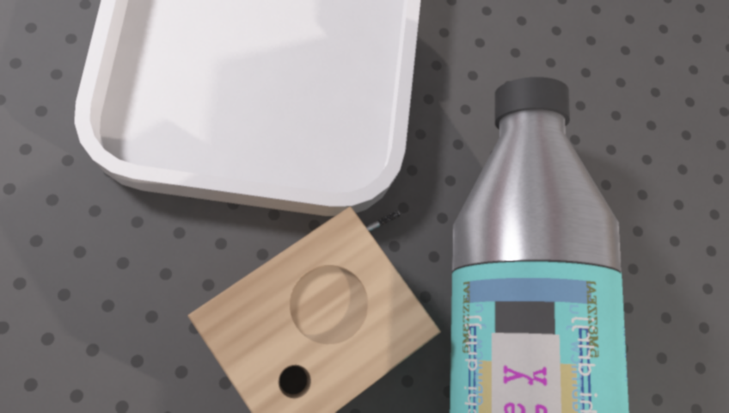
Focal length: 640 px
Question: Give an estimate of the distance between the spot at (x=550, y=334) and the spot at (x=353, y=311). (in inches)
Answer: 2.7

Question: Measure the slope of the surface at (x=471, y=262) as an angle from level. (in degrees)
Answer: 67

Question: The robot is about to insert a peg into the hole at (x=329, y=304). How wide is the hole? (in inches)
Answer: 1.1

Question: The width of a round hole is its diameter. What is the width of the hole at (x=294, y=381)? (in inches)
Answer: 0.4

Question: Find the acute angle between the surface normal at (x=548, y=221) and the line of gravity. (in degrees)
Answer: 11

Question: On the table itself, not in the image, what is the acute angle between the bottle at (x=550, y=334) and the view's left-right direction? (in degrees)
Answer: 87

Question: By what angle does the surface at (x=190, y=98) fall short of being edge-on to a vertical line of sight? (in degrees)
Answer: 90

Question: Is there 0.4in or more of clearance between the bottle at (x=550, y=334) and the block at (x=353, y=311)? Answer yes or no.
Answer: no

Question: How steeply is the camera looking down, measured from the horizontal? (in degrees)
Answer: 74

